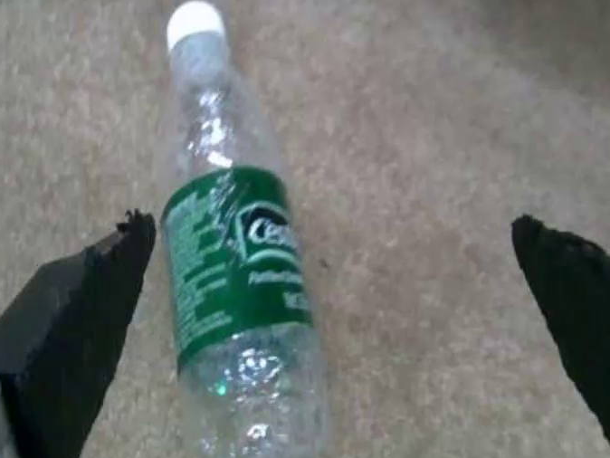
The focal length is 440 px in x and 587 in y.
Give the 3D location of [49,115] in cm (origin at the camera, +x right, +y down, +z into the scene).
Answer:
(-13.4, -4.5, 22.8)

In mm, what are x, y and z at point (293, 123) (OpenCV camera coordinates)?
(-7, -44, 249)

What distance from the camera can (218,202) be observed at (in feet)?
0.576

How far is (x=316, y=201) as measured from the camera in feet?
0.779

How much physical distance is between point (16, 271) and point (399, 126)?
207 mm

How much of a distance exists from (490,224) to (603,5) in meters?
0.172

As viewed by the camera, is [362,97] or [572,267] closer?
[572,267]

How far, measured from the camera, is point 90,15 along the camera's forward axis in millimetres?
250

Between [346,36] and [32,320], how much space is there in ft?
0.760

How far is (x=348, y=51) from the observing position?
0.269 meters

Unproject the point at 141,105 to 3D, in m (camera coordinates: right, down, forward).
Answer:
(-0.089, -0.050, 0.238)

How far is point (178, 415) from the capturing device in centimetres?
19.6

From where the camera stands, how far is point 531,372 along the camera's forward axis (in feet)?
0.744

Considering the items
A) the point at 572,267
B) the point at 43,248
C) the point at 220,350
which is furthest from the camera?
the point at 43,248

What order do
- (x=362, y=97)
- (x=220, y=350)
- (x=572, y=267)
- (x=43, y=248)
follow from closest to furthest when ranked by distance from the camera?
1. (x=572, y=267)
2. (x=220, y=350)
3. (x=43, y=248)
4. (x=362, y=97)

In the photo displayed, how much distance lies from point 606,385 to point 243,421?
0.368ft

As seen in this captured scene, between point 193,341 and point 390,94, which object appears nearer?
point 193,341

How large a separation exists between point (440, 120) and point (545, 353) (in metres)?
0.112

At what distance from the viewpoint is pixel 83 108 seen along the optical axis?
0.232 m

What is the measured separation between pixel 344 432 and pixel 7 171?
19.1 centimetres

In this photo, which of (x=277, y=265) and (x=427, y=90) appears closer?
(x=277, y=265)

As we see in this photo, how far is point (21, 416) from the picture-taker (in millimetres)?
69

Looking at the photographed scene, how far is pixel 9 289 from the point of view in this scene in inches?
7.84
